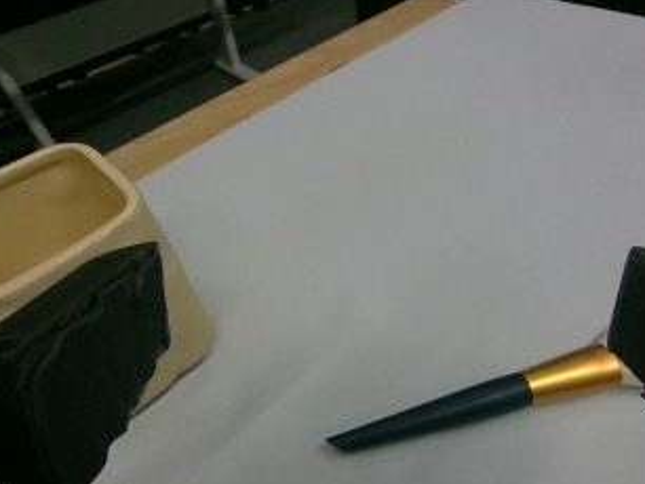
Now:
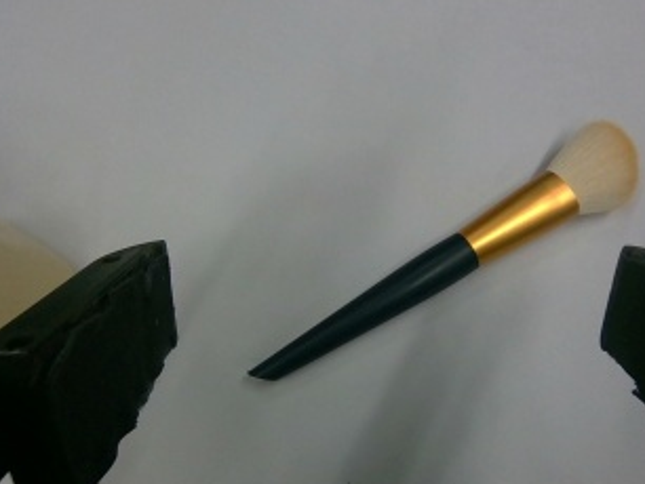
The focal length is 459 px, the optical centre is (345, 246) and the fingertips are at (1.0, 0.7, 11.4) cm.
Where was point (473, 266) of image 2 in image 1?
[527, 402]
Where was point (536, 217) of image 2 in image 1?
[585, 375]
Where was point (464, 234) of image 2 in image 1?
[524, 374]
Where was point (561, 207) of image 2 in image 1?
[607, 372]
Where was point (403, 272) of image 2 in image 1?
[470, 391]
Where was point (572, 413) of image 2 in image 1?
out of view
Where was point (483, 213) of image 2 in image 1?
[542, 363]
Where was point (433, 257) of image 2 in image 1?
[496, 385]
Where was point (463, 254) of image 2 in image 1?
[520, 389]
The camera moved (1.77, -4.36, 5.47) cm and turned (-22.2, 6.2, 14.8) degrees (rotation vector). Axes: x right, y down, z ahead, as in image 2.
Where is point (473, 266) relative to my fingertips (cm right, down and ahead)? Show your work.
Same point in image 1: (527, 402)
Lens distortion: small
With the camera's turn undone = (527, 402) rotated by (22.2, -6.2, -14.8) degrees = (476, 177)
Disparity in y = 177 - 266 = -89 px
Pixels from centre = 177 - 246 = -69 px
Depth = (focal length * move down - pixels from centre * move ahead) / disparity = (459 * (-4.36) - (-69) * 5.47) / (-89) = (-2001.24 - (-377.43)) / (-89) = -1623.81 / (-89) = 18.2 cm
Right of the camera = (x - centre x) * depth / focal length = (473 - 345) * 18.2 / 459 = 5.1 cm
Down from the camera = (y - centre y) * depth / focal length = (266 - 246) * 18.2 / 459 = 0.8 cm
Offset = (right, down, depth) - fingertips = (5.1, 0.8, 18.2) - (1.0, 0.7, 11.4) = (4.1, 0.1, 6.8) cm
If I closed now, would that point be between the fingertips? no
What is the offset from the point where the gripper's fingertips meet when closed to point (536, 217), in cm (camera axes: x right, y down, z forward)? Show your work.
Same point in image 1: (585, 375)
Lens distortion: small
With the camera's turn undone = (585, 375) rotated by (22.2, -6.2, -14.8) degrees = (524, 138)
Disparity in y = 138 - 217 = -79 px
Pixels from centre = 138 - 246 = -108 px
Depth = (focal length * move down - pixels from centre * move ahead) / disparity = (459 * (-4.36) - (-108) * 5.47) / (-79) = (-2001.24 - (-590.76)) / (-79) = -1410.48 / (-79) = 17.9 cm
Right of the camera = (x - centre x) * depth / focal length = (536 - 345) * 17.9 / 459 = 7.4 cm
Down from the camera = (y - centre y) * depth / focal length = (217 - 246) * 17.9 / 459 = -1.1 cm
Offset = (right, down, depth) - fingertips = (7.4, -1.1, 17.9) - (1.0, 0.7, 11.4) = (6.4, -1.8, 6.5) cm
If I closed now, would that point be between the fingertips? no
